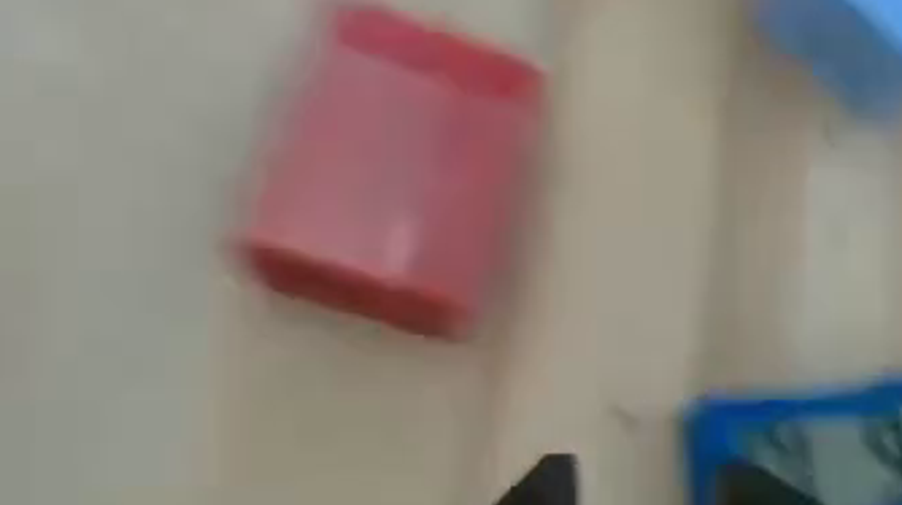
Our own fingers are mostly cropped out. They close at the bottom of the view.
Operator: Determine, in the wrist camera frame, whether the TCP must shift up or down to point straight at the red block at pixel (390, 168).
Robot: Up.
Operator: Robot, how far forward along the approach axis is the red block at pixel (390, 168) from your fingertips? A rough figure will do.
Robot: Roughly 73mm.
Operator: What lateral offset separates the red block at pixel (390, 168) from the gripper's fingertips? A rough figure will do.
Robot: Left 43mm.
